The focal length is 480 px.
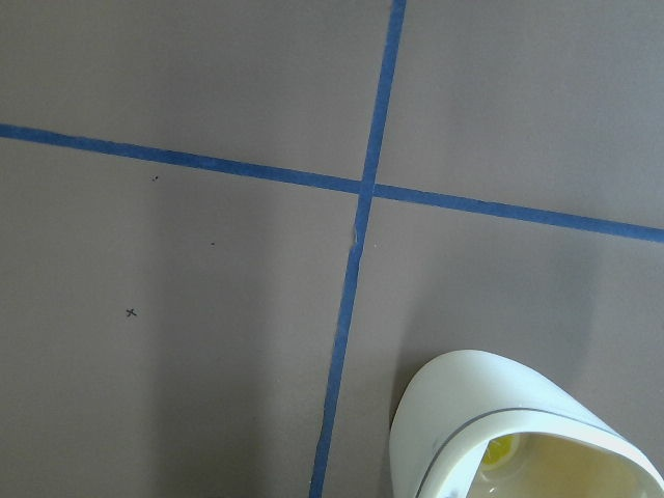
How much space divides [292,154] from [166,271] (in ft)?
0.435

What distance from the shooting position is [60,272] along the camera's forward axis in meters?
0.371

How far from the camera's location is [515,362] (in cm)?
36.3

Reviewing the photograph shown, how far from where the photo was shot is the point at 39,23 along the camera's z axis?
352mm

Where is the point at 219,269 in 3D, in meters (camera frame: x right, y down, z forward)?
(-0.088, 0.017, 0.371)

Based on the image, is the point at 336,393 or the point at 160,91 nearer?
the point at 160,91

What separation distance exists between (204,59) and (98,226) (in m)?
0.150

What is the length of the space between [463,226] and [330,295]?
0.376 ft

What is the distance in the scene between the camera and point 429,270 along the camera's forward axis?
370mm

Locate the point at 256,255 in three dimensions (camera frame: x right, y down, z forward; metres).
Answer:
(-0.059, 0.006, 0.369)

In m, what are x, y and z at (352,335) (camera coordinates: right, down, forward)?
(0.015, 0.069, 0.377)

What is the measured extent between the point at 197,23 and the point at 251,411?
299mm

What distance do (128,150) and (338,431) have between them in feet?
0.894

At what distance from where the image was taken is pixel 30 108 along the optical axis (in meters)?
0.357

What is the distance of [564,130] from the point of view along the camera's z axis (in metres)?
0.358

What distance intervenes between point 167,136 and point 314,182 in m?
0.115

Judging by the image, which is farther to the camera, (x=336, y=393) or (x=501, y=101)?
(x=336, y=393)

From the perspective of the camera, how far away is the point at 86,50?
354 mm

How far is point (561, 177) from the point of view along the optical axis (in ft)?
1.186

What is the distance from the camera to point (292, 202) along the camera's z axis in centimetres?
36.5

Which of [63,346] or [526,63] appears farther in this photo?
[63,346]
